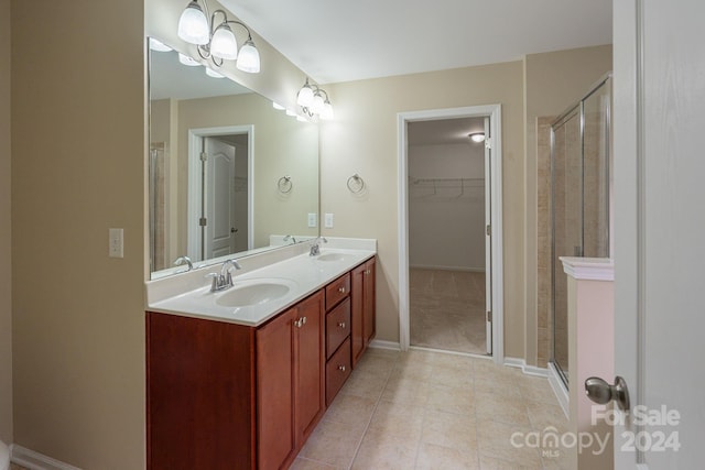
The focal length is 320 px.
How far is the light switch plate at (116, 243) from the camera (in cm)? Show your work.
Edges: (116, 228), (116, 258)
Actual span ≈ 13.2 cm
Span in the image = 258 − 228 = 30 px
Distance from the camera = focal length × actual span ÷ span in the image = 320 × 13.2 ÷ 30 = 140.8 cm
